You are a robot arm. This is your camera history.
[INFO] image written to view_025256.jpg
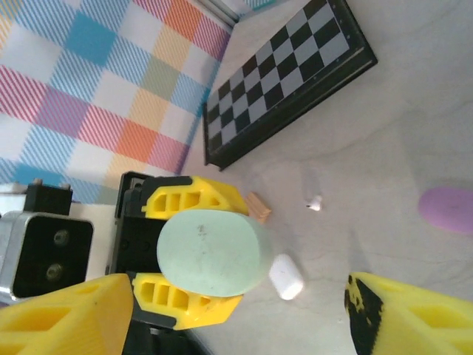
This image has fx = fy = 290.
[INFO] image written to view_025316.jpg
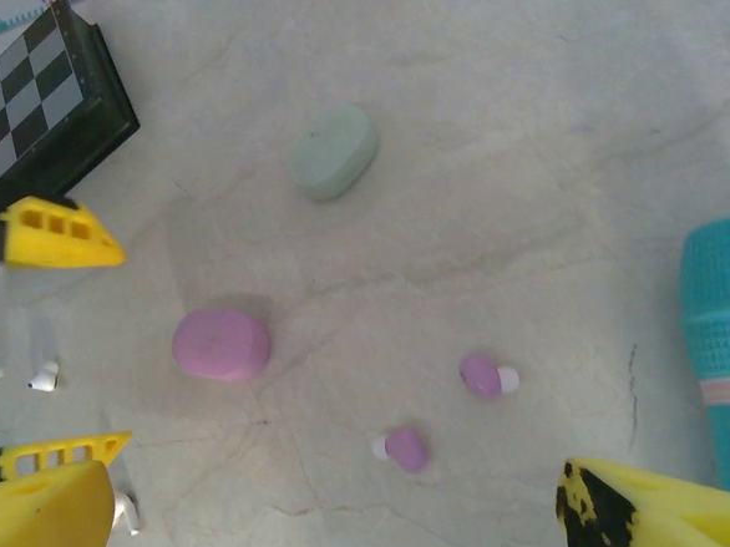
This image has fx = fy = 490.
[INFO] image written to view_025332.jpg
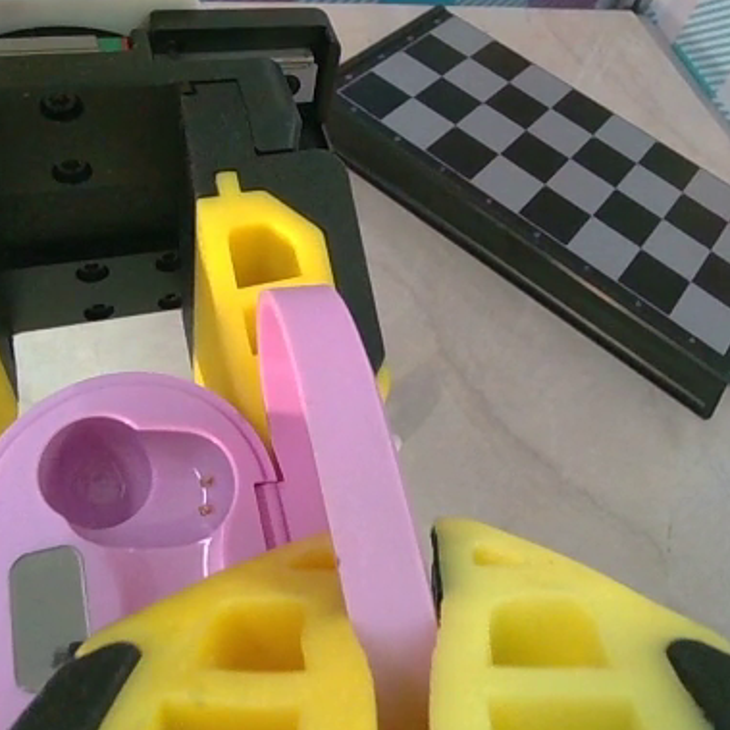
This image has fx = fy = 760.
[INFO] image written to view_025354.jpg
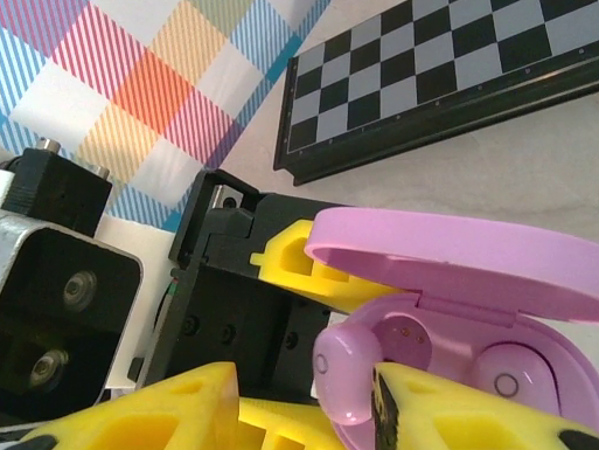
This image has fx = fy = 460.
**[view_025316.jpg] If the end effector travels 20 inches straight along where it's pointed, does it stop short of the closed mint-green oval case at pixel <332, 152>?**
nope

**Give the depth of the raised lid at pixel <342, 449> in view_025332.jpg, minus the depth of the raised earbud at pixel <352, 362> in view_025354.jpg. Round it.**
-1 inch

